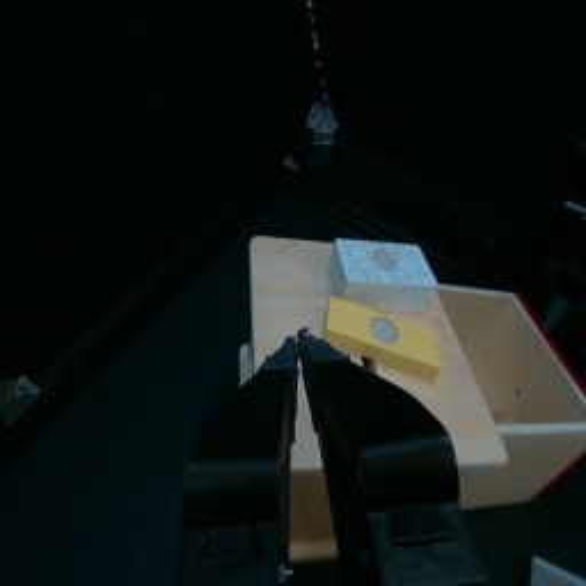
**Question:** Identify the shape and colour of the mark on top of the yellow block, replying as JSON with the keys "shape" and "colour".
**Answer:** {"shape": "circle", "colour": "grey"}

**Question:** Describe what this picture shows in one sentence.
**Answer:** A black gripper reaches toward a light wooden box with an open compartment, on top of which sit a yellow block and a pale speckled block, in dark surroundings.

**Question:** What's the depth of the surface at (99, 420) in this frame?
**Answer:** ~28 cm

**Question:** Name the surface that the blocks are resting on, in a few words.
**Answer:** A light wooden board

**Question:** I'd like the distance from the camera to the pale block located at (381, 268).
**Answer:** ~25 cm

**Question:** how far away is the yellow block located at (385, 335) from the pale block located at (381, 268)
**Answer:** ~4 cm

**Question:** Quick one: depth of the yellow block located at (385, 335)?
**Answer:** ~23 cm

